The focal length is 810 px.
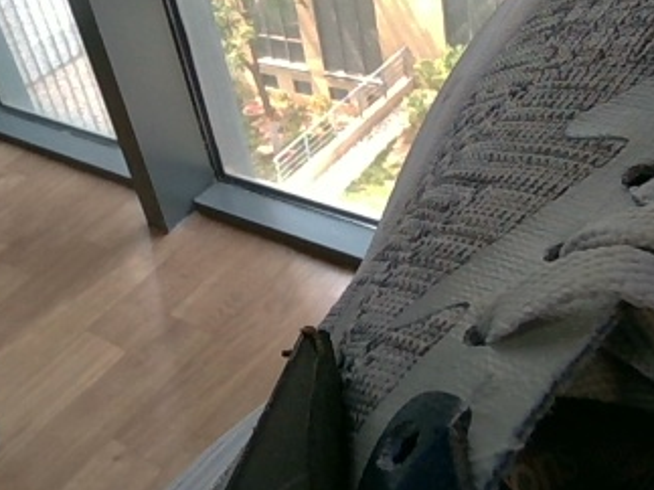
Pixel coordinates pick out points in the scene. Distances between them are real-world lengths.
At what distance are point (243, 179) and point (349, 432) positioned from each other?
4.992ft

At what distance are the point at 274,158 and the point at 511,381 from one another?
4.935 feet

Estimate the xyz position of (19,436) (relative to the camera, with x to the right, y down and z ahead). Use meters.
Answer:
(-0.449, 0.279, 1.169)

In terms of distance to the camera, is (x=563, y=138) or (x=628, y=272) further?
(x=563, y=138)

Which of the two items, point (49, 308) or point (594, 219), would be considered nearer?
point (594, 219)

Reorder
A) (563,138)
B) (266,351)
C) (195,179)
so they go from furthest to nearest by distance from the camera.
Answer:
(195,179)
(266,351)
(563,138)

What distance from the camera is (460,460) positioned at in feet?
0.230

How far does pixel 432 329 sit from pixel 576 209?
0.83 inches

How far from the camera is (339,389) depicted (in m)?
0.088

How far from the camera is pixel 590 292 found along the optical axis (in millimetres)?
77

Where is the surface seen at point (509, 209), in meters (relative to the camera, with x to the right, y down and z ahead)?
(0.021, -0.004, 0.097)

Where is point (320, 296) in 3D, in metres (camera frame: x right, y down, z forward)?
(-0.012, 0.082, 1.324)

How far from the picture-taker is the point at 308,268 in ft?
4.559

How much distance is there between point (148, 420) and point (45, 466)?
0.153m

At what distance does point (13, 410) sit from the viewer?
1210 millimetres

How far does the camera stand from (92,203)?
165.8cm

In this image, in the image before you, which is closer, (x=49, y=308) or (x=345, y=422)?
(x=345, y=422)

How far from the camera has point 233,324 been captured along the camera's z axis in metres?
1.296

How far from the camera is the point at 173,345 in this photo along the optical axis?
1.280 meters

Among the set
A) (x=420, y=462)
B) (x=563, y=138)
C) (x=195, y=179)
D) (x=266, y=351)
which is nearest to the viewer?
(x=420, y=462)

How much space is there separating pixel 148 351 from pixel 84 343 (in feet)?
0.397

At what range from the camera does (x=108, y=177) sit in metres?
1.722
